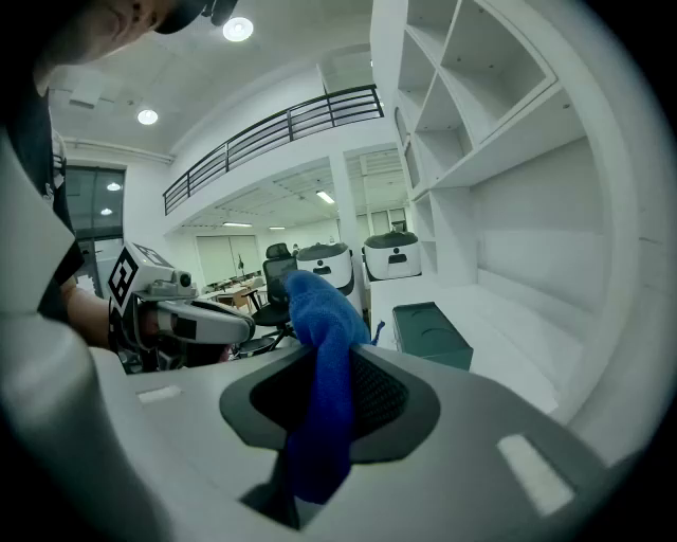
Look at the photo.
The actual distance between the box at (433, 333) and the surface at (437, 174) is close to seventy-four centimetres.
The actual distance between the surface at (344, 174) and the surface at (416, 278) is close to one hundred eighty-one centimetres.
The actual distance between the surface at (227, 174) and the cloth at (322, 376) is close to three hundred sixty-two centimetres.
